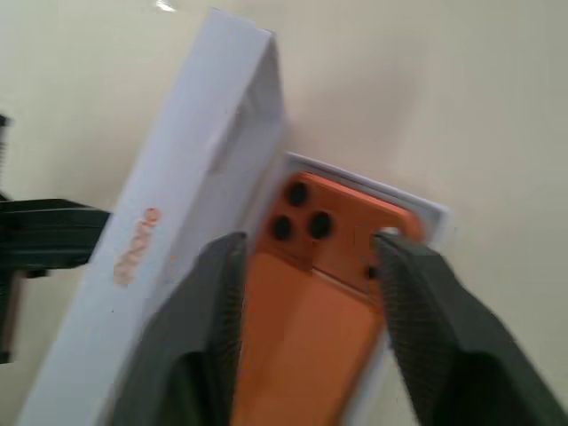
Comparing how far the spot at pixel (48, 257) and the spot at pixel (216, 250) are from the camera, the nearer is the spot at pixel (216, 250).
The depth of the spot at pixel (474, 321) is 6.2cm.
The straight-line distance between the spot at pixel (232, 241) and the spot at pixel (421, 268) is 4.3cm.
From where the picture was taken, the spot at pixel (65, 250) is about 15.8cm away.
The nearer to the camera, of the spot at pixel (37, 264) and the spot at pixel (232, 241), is the spot at pixel (232, 241).
